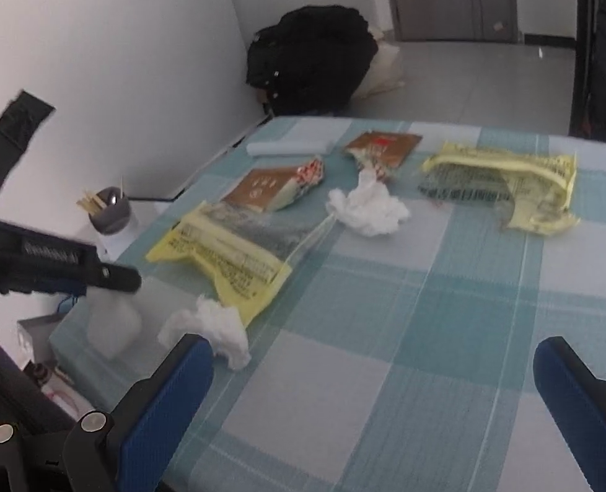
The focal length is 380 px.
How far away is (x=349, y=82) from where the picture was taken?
1159 millimetres

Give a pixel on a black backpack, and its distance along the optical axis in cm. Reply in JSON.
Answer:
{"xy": [314, 58], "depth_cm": 108.7}

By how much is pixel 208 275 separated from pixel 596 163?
0.336 metres

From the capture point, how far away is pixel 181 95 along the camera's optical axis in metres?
1.113

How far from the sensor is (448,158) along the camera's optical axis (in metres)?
0.284

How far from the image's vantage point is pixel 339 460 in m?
0.165

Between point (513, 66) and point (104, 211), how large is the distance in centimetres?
189.2

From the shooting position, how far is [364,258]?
0.261 m

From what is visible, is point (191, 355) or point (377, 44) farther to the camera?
point (377, 44)

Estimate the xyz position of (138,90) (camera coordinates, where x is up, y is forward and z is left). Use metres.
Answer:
(0.437, 0.982, 0.501)

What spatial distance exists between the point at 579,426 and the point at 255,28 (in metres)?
1.561

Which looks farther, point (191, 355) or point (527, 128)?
point (527, 128)

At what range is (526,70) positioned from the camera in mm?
1498

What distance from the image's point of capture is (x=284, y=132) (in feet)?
1.467

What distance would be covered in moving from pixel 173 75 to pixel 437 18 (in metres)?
1.879

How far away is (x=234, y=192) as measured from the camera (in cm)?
36.6

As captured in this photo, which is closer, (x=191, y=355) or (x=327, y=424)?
(x=191, y=355)

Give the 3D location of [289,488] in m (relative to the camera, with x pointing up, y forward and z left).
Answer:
(-0.118, 0.160, 0.012)
